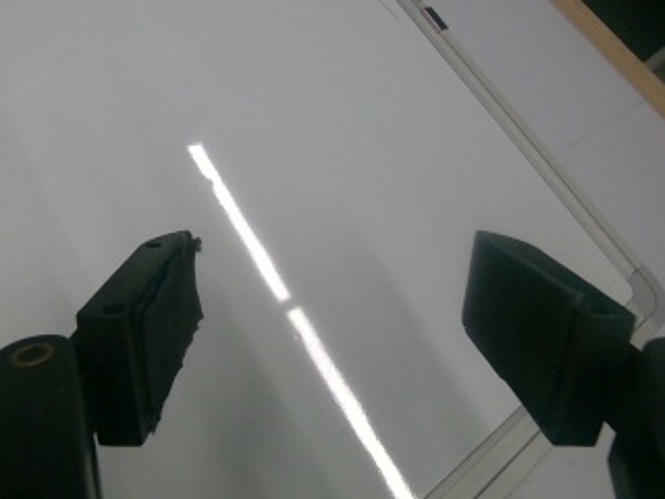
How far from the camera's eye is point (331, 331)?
170 mm

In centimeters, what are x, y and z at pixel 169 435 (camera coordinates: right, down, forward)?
(-5.0, 5.7, 13.3)

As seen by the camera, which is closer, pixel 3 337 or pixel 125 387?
pixel 125 387

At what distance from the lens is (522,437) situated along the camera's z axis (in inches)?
7.25

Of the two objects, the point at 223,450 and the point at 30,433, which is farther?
the point at 223,450

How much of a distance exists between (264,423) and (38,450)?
10.6 cm

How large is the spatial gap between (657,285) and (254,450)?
23.5cm

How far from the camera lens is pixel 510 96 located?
0.949 feet

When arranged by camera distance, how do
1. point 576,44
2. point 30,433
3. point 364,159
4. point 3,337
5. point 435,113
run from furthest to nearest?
point 576,44 → point 435,113 → point 364,159 → point 3,337 → point 30,433

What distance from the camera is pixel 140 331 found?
67 mm

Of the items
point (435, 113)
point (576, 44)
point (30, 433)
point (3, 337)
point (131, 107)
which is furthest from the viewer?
point (576, 44)

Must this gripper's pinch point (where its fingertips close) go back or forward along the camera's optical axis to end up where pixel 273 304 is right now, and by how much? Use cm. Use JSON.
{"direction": "forward", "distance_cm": 5.2}

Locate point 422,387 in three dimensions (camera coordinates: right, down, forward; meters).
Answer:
(0.034, 0.053, 0.176)

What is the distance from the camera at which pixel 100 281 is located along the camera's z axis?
143mm

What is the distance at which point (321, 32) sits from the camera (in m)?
0.24

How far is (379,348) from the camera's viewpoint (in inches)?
6.90

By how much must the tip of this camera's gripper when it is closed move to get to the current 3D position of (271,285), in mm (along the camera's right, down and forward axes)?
(-23, 7, 55)

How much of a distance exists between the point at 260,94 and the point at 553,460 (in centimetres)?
19.8

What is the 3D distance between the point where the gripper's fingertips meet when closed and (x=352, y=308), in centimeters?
6.7

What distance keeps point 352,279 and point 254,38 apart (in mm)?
130

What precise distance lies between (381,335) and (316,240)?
0.04 metres

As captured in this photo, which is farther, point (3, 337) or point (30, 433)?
point (3, 337)

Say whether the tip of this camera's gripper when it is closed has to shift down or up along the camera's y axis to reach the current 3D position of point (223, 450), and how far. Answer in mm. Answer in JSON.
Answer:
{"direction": "down", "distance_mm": 56}

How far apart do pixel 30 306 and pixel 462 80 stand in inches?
9.84

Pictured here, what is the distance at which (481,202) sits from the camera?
0.23 m

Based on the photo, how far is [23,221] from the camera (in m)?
0.14

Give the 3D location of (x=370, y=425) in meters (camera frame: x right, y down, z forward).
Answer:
(0.013, 0.062, 0.161)
